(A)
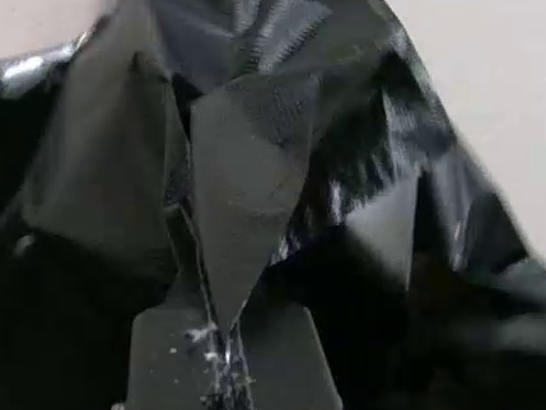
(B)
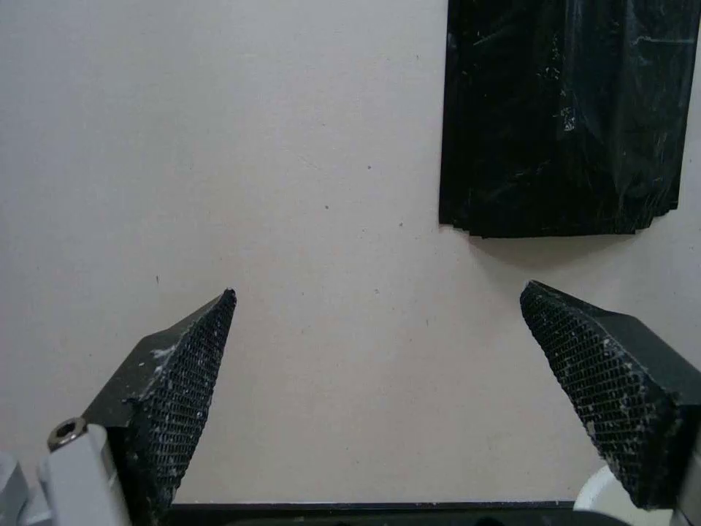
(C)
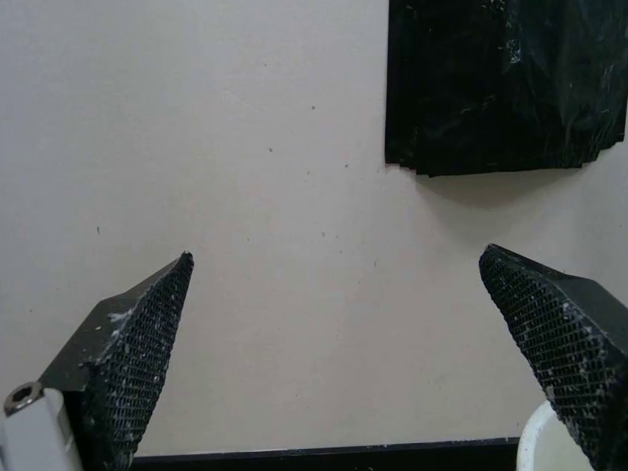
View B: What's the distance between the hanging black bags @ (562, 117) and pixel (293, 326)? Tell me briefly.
Estimated: 41.5 cm.

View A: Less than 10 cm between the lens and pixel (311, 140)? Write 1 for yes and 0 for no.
0

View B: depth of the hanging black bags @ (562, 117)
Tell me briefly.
About 42.2 cm.

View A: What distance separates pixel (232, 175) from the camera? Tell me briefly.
Maybe 14.0 cm.

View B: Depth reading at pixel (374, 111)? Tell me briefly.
Close to 49.1 cm.

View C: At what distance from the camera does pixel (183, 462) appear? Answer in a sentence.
It's roughly 59.3 cm from the lens.

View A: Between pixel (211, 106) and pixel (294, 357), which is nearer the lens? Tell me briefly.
Pixel (294, 357), I think.

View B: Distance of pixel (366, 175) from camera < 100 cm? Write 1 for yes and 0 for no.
1

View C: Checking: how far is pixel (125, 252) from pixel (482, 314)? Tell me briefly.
About 54.8 cm, straight-line.

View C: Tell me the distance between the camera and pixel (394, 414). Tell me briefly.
Around 58.6 cm.

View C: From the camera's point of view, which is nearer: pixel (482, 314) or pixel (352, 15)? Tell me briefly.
Should be pixel (352, 15).

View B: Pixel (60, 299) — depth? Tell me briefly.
Looks like 55.6 cm.

